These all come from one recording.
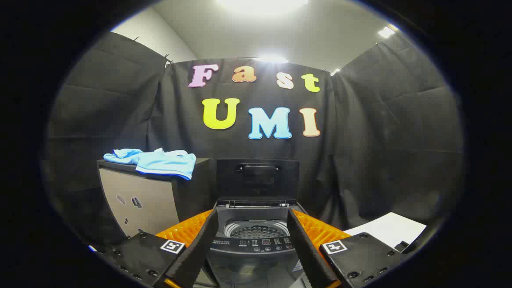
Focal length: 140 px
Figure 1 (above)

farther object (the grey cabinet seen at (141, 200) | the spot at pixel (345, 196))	spot at pixel (345, 196)
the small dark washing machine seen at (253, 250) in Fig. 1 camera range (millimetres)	301
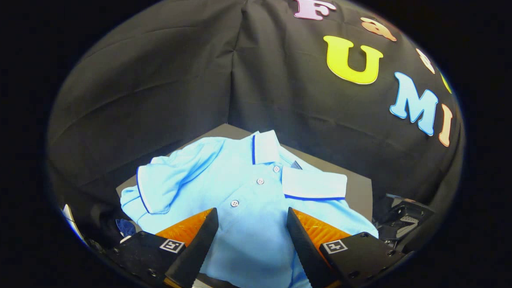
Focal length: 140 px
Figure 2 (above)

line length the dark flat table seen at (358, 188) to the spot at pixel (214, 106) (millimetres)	734
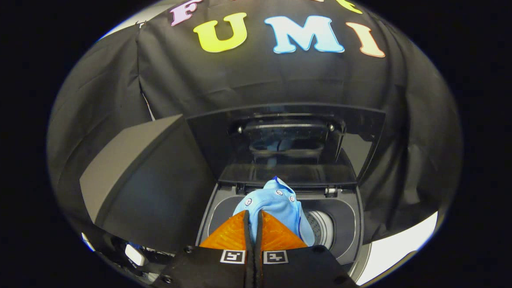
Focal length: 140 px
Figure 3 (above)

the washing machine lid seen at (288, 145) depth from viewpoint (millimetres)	250
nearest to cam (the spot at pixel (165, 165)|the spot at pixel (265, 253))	spot at pixel (265, 253)
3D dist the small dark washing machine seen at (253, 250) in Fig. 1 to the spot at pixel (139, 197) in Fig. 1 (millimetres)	388
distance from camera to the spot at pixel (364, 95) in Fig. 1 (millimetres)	825
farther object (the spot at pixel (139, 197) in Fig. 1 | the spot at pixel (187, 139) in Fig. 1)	spot at pixel (187, 139) in Fig. 1
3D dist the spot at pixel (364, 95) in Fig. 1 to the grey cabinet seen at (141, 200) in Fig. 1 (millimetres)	1454
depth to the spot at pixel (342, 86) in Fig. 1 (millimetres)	1076
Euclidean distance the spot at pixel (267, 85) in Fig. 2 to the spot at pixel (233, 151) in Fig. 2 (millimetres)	583
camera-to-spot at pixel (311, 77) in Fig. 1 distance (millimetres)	1240
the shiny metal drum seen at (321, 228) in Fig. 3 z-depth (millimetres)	266
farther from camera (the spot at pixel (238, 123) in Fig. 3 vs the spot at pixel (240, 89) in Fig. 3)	spot at pixel (240, 89) in Fig. 3
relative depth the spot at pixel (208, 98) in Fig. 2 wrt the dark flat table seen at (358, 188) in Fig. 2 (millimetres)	466
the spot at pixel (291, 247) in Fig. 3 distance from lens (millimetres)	67
